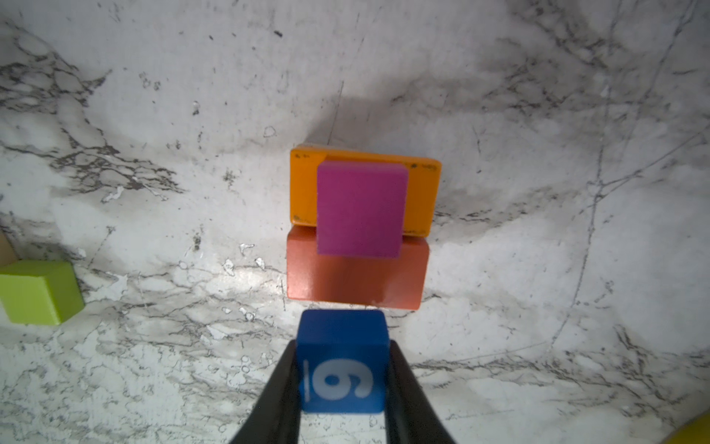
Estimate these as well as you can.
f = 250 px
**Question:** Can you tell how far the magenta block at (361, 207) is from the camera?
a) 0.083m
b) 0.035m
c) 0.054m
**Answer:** a

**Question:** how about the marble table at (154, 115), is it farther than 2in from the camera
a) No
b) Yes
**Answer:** b

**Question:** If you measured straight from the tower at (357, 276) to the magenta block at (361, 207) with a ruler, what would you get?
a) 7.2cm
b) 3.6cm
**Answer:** b

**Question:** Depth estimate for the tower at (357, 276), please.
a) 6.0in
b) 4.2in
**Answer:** b

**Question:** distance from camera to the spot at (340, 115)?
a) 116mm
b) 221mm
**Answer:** a

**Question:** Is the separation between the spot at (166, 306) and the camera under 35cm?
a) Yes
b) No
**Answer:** a

